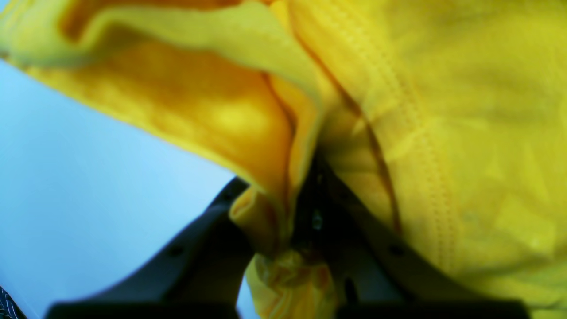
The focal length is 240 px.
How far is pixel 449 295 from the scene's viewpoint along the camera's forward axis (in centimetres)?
4.9
